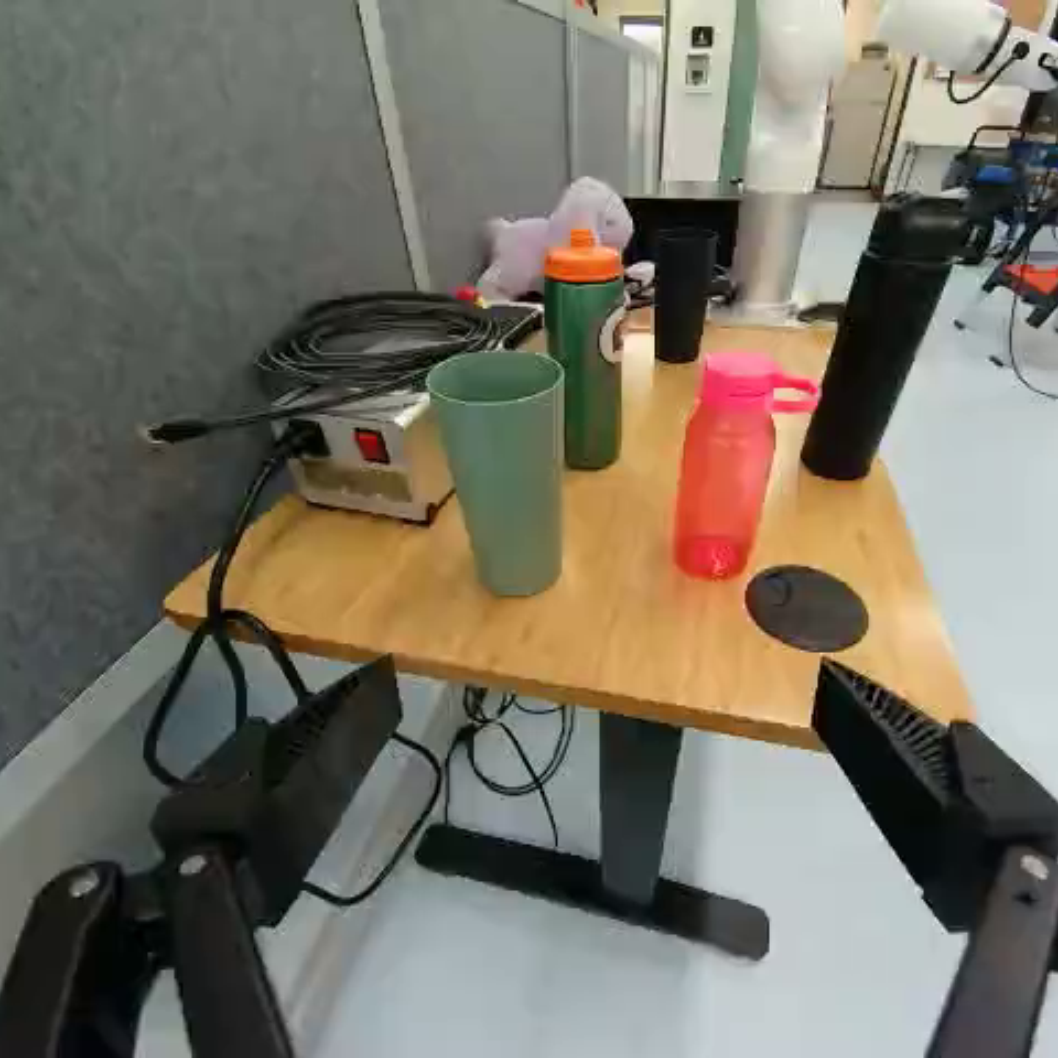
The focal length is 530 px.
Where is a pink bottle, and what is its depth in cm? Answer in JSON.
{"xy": [728, 452], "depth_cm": 36.2}
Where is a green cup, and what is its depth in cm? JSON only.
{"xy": [516, 538], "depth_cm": 37.7}
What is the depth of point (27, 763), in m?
0.358
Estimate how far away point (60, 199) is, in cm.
34.2
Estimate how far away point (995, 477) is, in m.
1.847
